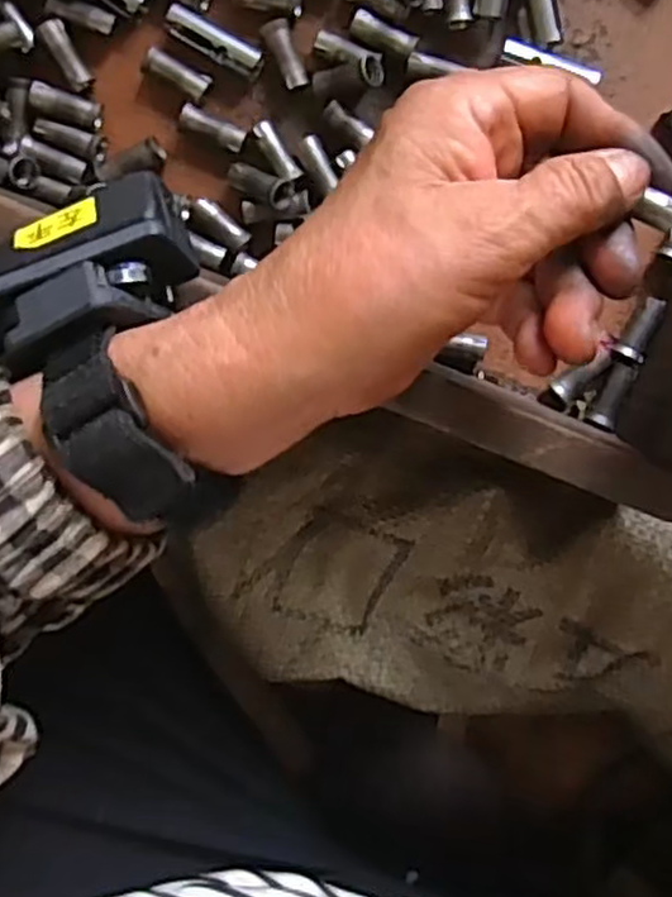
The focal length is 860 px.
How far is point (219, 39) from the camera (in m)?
0.311
